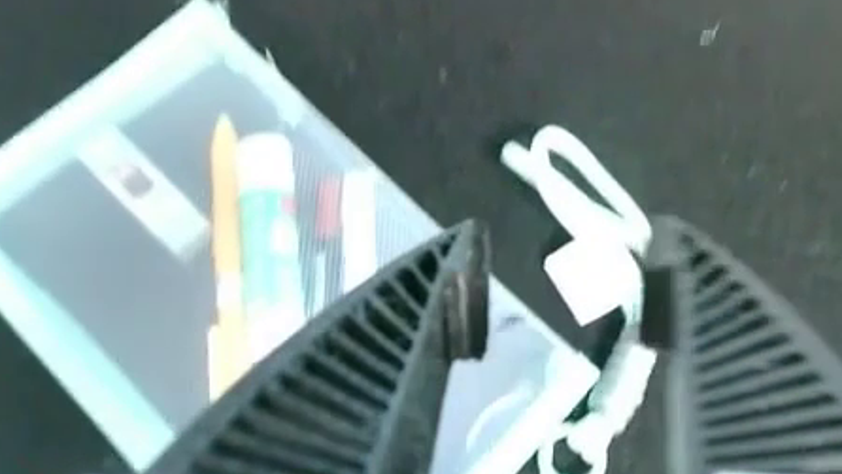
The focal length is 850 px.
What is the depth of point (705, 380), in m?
0.096
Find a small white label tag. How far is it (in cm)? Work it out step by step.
Pixel: (591, 270)
Edges: (561, 292), (631, 255)
Size in the image = sqrt((631 - 561)^2 + (292 - 255)^2) = 79 px
Real size: about 3.2 cm
Distance from the camera = focal length * real size / size in the image = 850 * 3.2 / 79 = 34.4 cm
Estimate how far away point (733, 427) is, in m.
0.089
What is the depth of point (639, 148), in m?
0.361
